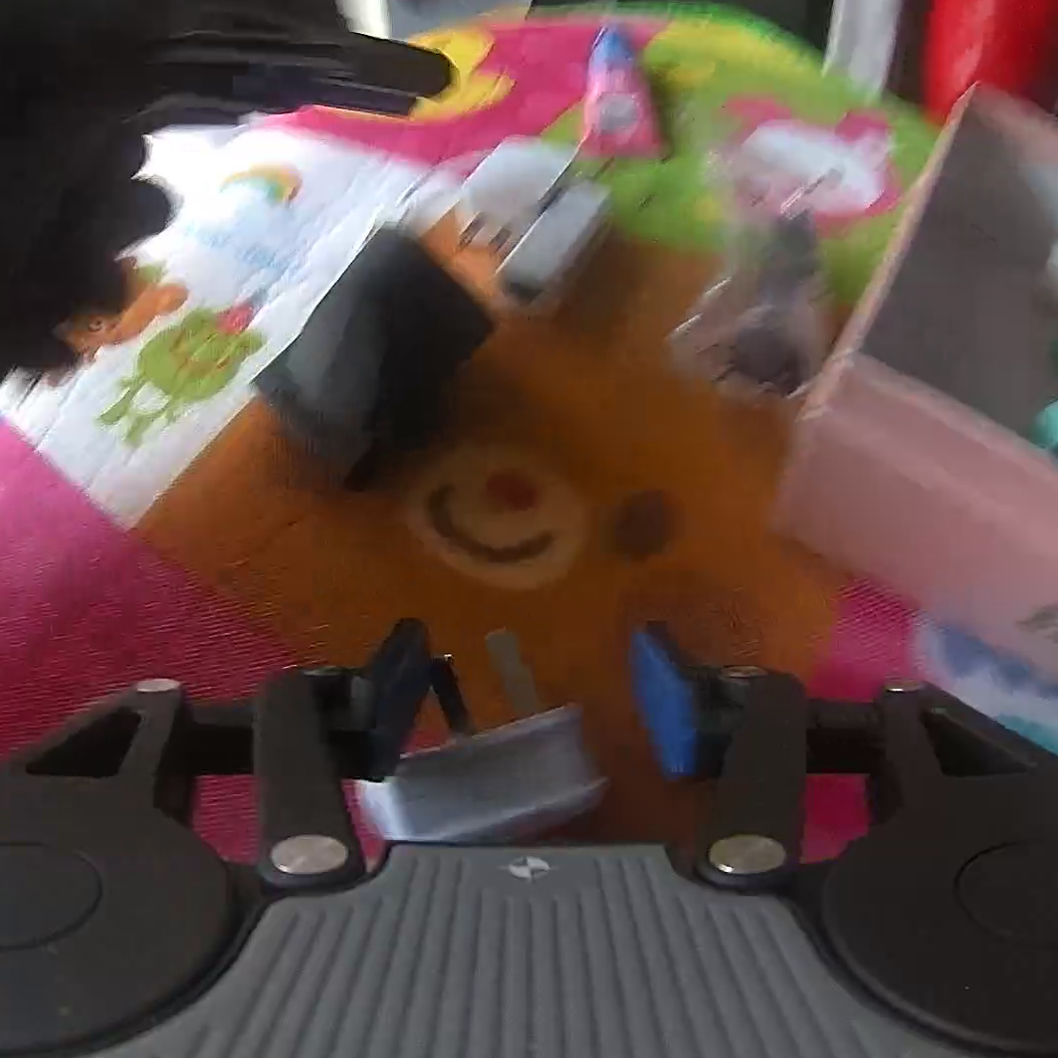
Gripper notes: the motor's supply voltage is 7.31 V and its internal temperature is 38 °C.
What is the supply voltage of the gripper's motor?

7.31 V

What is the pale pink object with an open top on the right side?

A pink box

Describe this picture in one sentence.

A two-jawed gripper is held over a colourful cartoon-patterned mat scattered with small objects, including a black block, a pink bottle with a blue top and a pink box.

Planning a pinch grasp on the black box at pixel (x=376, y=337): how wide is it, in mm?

69

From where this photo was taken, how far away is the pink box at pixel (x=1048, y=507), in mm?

142

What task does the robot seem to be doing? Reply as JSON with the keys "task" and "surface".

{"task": "picking up small objects with a gripper, perhaps to put them in a box", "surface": "colourful cartoon-patterned mat"}

